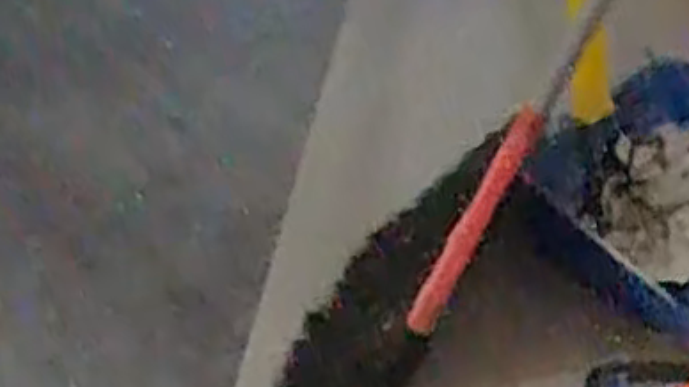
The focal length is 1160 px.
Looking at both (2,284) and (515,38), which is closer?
(2,284)

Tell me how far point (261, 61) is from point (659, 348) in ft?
1.674

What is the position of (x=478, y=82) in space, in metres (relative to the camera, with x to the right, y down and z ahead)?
(0.147, -0.122, 1.268)

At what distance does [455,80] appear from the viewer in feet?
4.279

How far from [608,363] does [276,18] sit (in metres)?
0.447

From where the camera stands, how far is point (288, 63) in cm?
114.2

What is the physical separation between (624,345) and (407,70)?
50.9 cm

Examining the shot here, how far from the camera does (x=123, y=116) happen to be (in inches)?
42.96

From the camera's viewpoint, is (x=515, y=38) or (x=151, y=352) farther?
(x=515, y=38)

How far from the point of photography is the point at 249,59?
1.108 m

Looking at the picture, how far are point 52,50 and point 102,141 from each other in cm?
15.2

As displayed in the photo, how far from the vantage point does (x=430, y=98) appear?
51.18 inches

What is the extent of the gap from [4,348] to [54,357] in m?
0.041

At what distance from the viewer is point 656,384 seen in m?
0.771

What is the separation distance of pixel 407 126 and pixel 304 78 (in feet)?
0.579

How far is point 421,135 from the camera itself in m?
1.320

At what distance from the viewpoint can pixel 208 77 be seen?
1.111 meters

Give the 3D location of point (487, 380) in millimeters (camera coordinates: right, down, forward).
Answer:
(108, 142, 868)

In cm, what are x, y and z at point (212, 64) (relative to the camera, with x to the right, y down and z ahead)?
(-12.0, -11.8, 108.9)

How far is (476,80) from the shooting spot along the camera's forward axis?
1272mm
